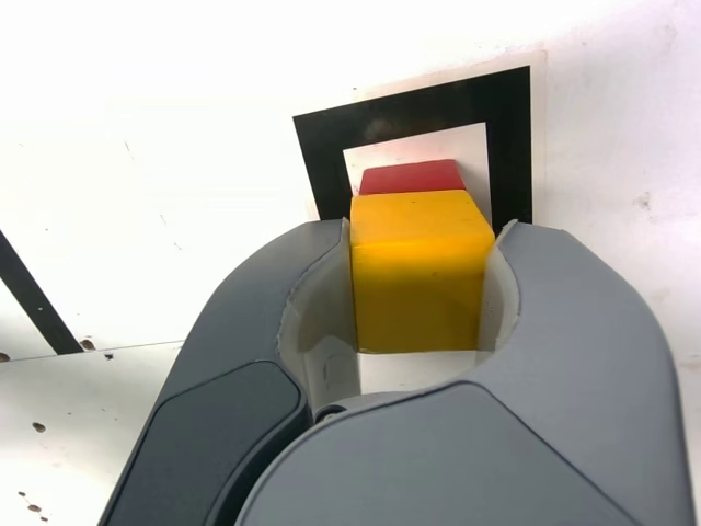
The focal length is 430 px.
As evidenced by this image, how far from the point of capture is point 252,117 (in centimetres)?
18.4

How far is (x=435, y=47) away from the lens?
0.165m

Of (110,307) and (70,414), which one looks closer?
(110,307)

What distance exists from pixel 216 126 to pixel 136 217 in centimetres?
6.6

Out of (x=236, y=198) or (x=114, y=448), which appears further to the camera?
(x=114, y=448)

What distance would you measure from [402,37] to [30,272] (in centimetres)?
23.1

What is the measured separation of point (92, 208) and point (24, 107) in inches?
2.01

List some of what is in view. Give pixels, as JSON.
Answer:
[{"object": "yellow block", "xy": [422, 274]}]

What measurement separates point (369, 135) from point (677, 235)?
0.149 metres

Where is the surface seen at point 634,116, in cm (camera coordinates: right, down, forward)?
(11.6, -5.9, 17.1)

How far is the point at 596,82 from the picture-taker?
0.546 ft

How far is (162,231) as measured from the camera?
0.216m

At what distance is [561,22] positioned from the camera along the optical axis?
0.517 ft

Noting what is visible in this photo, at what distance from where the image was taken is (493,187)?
0.191 m

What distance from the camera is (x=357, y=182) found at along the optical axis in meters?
0.195

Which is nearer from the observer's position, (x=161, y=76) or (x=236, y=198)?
(x=161, y=76)

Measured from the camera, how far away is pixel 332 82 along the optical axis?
0.175 metres

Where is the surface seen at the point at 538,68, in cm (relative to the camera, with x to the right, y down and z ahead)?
(7.5, -7.6, 16.6)
